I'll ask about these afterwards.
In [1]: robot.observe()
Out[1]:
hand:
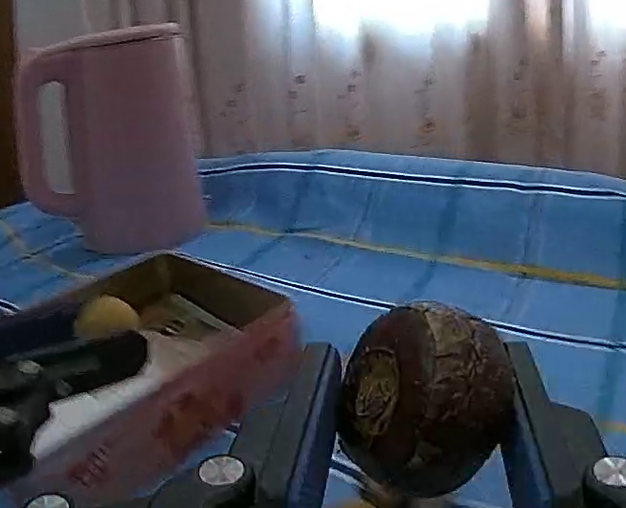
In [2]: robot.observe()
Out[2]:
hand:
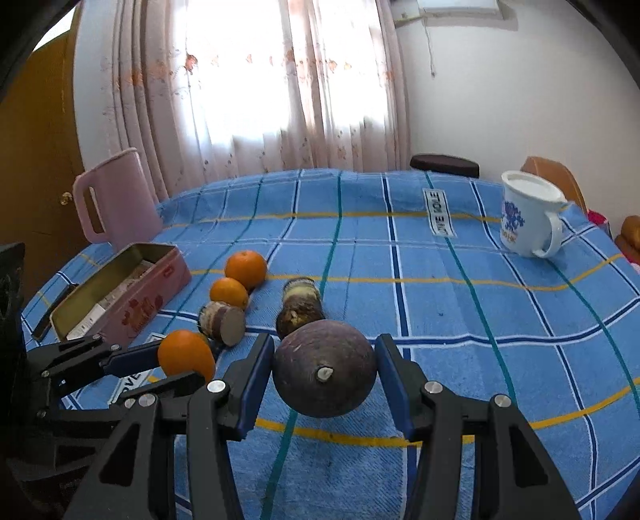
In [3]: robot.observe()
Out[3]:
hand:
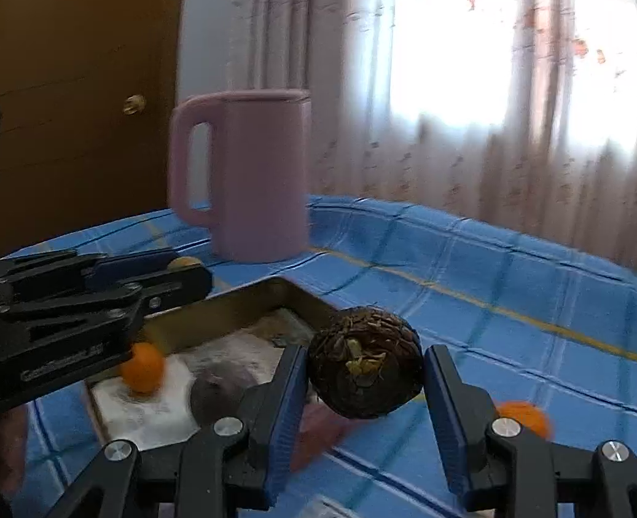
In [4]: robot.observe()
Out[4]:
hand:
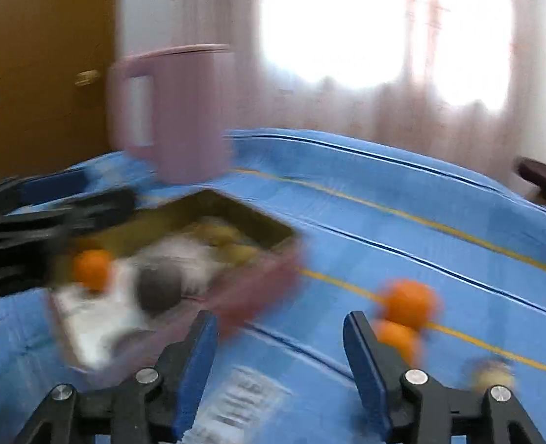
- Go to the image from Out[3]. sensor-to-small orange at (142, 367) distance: 24cm
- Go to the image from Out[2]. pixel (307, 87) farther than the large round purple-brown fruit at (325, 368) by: 107cm
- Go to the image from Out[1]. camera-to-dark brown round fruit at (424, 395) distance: 9cm
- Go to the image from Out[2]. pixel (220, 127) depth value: 98cm
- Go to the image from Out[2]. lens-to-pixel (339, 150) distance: 158cm
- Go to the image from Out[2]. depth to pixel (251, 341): 20cm
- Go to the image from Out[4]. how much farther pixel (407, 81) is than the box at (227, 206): 85cm
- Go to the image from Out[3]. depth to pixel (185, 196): 44cm
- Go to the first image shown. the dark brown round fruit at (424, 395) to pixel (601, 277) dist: 37cm
